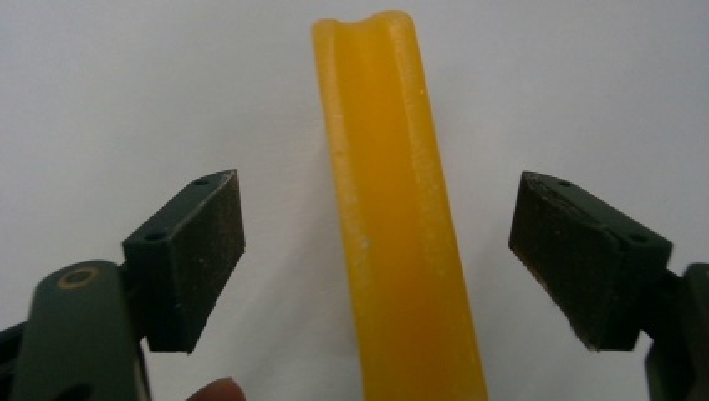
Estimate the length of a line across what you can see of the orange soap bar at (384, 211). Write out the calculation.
Physical size ~ 2.7 cm
Opposite edges: (342, 218), (446, 203)
Size in the image = sqrt((446 - 342)**2 + (218 - 203)**2) = 105 px
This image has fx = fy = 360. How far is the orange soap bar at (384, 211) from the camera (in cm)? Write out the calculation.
Distance = focal length * physical size / size in the image = 360 * 2.7 / 105 = 9.3 cm
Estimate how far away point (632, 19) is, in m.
0.17
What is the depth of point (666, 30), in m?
0.17
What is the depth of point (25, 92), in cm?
17.1
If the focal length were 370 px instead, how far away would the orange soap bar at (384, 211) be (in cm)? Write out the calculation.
Distance = focal length * physical size / size in the image = 370 * 2.7 / 105 = 9.5 cm
